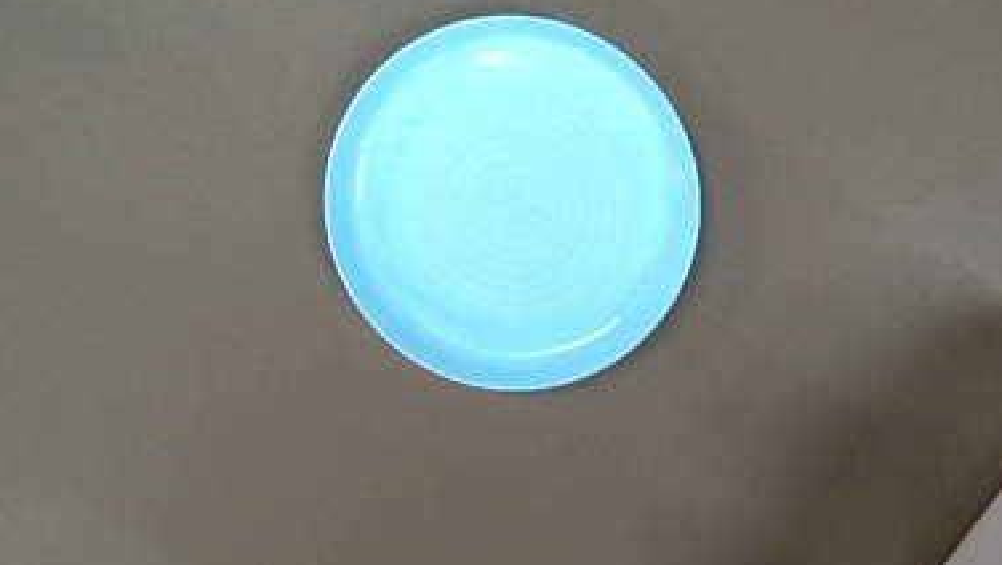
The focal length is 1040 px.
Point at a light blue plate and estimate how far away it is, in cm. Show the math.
Location: (512, 174)
Opposite edges: (326, 203), (699, 203)
Span in pixels = 699 - 326 = 373 px
Real span ≈ 18.6 cm
Distance = focal length · real span / span in pixels = 1040 · 18.6 / 373 = 51.9 cm
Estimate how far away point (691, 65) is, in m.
0.52
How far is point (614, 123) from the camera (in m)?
0.52
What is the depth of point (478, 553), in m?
0.57
